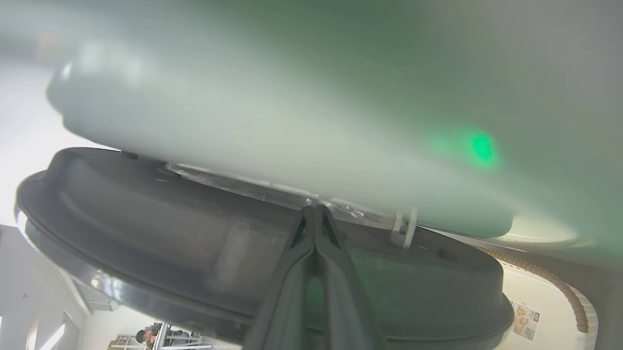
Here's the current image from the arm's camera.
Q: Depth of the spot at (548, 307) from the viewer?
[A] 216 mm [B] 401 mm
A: B
